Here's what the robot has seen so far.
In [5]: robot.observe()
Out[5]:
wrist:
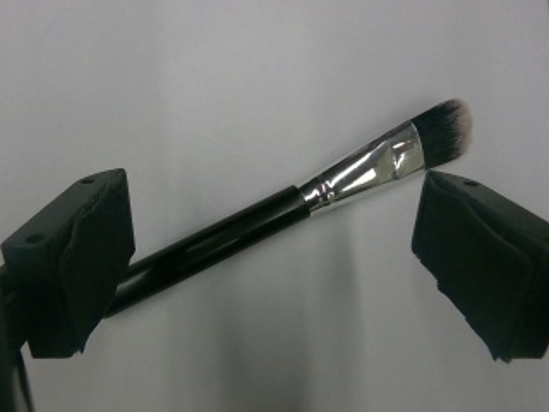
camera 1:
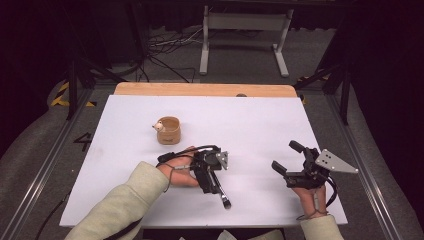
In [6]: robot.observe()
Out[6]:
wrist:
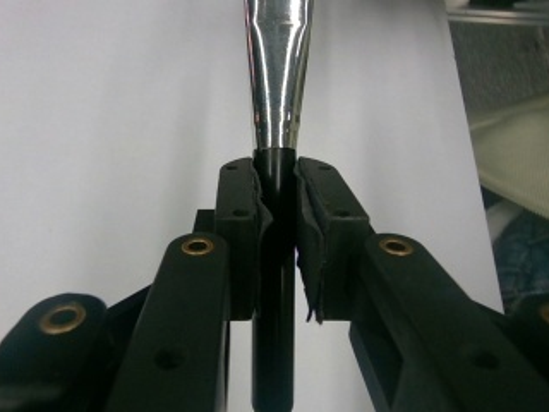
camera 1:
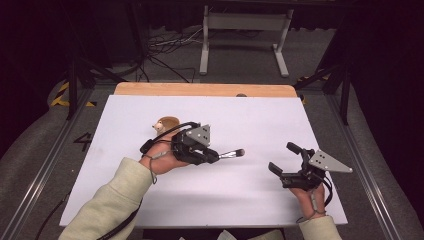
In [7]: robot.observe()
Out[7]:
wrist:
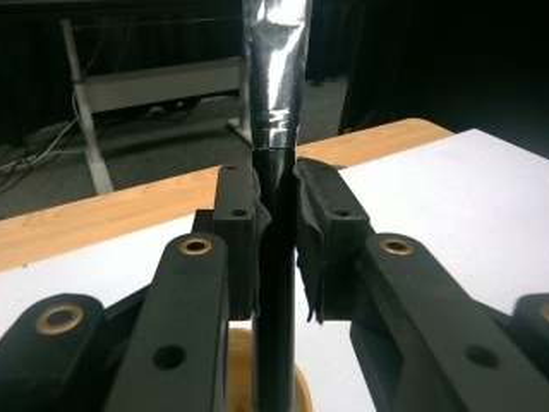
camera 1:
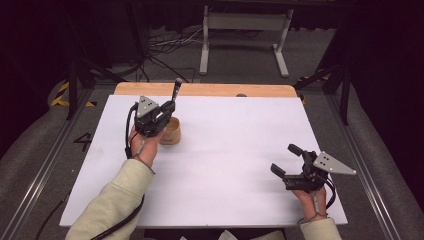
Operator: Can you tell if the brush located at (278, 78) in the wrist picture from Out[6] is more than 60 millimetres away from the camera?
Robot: yep
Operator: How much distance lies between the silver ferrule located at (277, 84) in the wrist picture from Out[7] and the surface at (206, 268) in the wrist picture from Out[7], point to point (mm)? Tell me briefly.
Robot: About 48 millimetres.
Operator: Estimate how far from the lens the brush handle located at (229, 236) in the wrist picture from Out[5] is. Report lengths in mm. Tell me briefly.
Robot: It's roughly 117 millimetres from the lens.
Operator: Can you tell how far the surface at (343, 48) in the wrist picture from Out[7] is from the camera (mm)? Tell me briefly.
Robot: Depth: 2559 millimetres.
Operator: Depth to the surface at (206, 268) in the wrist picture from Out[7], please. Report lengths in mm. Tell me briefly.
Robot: It's 68 millimetres away.
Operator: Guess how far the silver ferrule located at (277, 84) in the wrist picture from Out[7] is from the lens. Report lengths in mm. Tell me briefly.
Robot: Looks like 90 millimetres.
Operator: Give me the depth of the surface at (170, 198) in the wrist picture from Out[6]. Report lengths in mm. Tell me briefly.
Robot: 240 millimetres, roughly.
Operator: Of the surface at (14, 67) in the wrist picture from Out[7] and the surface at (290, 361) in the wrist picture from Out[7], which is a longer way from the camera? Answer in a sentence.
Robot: The farther one is the surface at (14, 67) in the wrist picture from Out[7].
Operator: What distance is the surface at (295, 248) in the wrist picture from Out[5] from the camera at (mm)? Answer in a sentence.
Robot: The surface at (295, 248) in the wrist picture from Out[5] sits about 127 millimetres away.
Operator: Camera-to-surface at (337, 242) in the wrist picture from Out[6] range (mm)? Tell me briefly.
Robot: It's about 79 millimetres away.
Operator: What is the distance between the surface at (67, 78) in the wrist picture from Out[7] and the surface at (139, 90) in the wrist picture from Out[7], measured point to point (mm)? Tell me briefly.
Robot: It's about 424 millimetres.
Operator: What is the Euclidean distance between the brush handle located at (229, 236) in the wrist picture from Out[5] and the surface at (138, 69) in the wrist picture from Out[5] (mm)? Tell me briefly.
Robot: It's about 66 millimetres.
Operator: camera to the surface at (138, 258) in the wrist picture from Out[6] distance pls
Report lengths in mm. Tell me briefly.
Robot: About 224 millimetres.
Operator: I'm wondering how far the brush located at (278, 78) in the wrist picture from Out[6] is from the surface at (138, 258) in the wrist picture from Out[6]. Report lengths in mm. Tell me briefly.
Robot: Estimated: 172 millimetres.
